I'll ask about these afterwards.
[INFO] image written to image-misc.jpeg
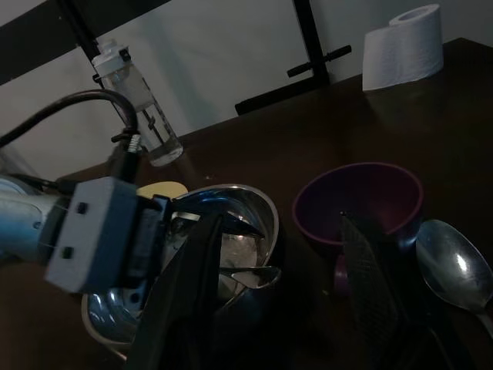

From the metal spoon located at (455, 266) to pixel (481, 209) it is 8 cm.
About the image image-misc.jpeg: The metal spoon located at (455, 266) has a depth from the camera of 20 cm.
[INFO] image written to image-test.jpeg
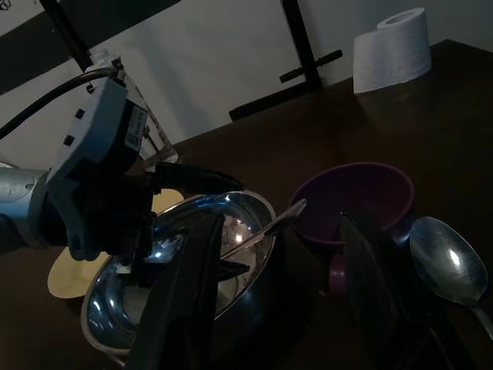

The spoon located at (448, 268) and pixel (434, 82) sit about 37 cm from each other.
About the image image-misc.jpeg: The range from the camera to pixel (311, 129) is 50 cm.
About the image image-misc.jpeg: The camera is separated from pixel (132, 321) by 24 cm.
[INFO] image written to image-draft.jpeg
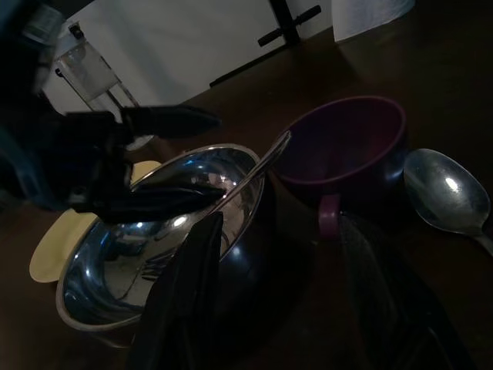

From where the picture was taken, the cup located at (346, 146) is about 24 cm away.
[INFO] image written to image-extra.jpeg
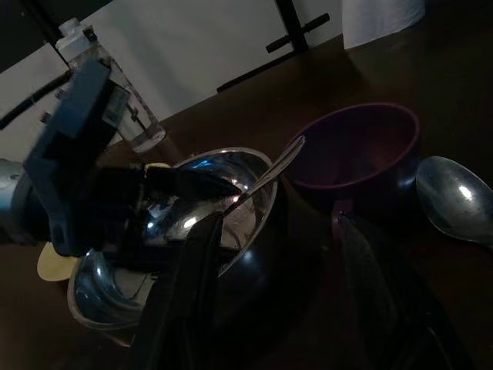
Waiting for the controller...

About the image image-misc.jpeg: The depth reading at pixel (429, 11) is 46 cm.
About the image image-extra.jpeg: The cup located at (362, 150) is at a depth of 24 cm.
